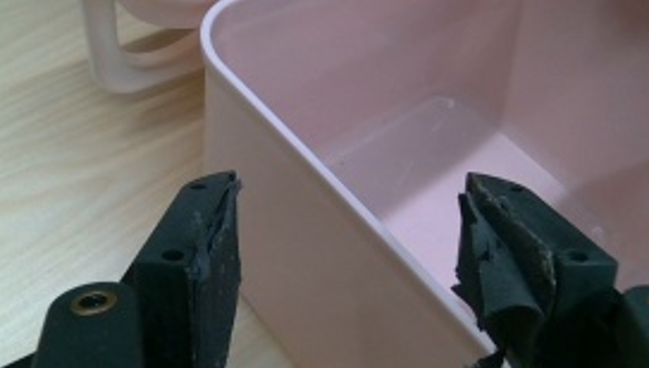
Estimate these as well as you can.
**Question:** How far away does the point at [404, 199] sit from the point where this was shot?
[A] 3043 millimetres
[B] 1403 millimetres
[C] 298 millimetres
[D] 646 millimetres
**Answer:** C

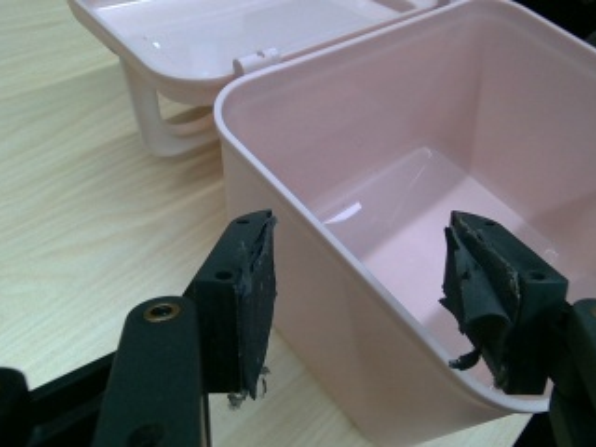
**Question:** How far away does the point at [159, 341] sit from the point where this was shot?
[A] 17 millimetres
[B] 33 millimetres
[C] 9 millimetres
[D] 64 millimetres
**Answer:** D

